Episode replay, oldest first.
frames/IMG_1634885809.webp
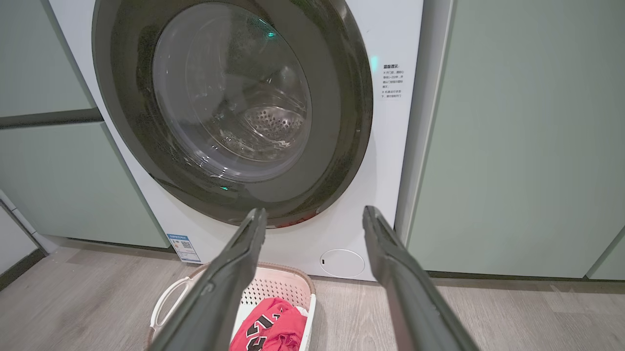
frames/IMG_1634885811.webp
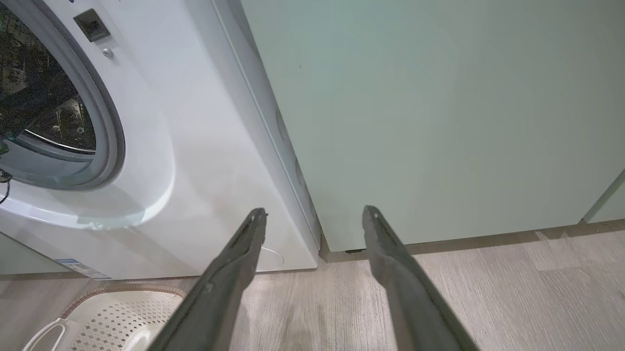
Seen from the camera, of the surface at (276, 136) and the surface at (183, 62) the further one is the surface at (276, 136).
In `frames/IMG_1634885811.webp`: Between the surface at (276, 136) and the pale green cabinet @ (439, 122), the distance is 17.7 cm.
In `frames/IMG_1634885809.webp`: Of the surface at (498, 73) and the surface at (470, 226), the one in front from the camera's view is the surface at (498, 73).
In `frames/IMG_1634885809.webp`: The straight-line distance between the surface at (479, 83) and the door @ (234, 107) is 41.2 cm.
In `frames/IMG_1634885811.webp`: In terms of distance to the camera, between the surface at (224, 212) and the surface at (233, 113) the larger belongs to the surface at (224, 212).
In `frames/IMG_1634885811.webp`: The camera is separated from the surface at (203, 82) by 21.1 cm.
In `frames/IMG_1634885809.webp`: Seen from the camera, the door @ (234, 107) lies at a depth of 45.4 cm.
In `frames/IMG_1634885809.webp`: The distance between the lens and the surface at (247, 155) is 50.4 cm.
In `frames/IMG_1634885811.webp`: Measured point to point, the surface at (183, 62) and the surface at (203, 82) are 2.1 cm apart.
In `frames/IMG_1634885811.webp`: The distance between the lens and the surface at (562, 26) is 17.6 cm.
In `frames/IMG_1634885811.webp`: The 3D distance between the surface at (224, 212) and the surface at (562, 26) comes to 41.6 cm.
